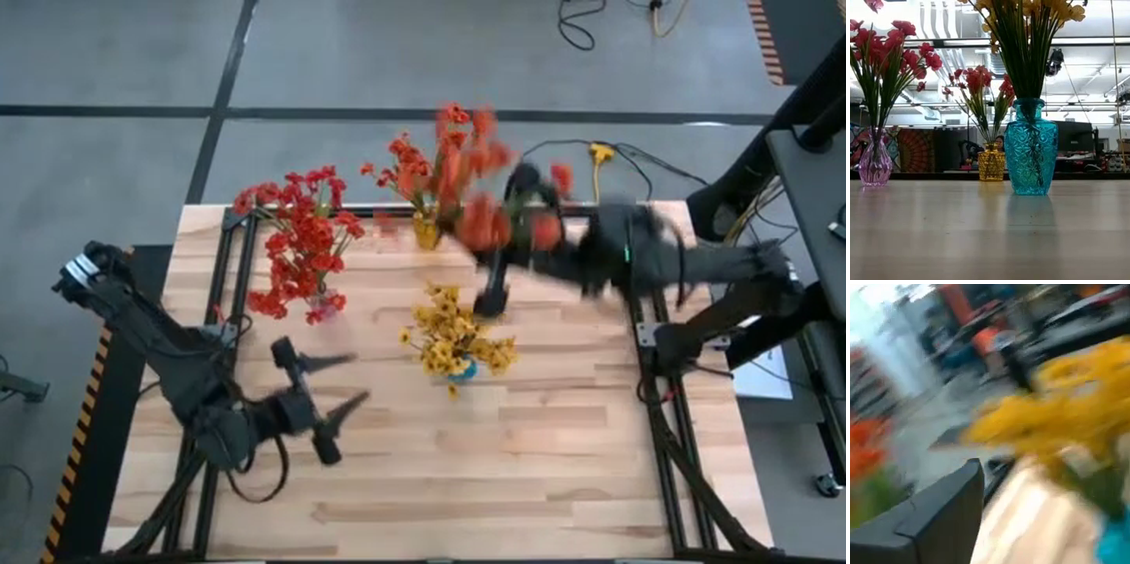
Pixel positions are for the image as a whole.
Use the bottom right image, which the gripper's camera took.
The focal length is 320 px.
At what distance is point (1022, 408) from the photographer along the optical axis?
25.7 cm

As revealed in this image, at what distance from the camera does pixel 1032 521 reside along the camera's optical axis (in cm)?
59.0

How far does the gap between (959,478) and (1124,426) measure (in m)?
0.158

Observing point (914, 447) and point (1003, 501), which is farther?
point (914, 447)

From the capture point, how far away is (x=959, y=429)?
161.32 inches

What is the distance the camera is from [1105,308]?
103.4 centimetres

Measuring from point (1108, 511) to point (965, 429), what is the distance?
3.705m

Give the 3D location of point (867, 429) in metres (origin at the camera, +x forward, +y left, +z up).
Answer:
(0.554, 0.199, -0.008)

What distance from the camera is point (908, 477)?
141.32 inches

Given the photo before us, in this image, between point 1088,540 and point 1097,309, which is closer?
point 1088,540

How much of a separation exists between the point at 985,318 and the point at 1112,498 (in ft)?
14.892

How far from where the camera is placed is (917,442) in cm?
448.3

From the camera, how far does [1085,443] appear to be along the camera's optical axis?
23.5cm

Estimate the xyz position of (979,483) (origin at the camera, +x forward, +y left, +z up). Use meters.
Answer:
(0.100, 0.003, -0.019)

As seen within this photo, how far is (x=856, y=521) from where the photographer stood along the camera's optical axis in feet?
1.460

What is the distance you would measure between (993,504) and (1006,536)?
118 millimetres

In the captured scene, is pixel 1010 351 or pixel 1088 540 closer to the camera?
pixel 1088 540
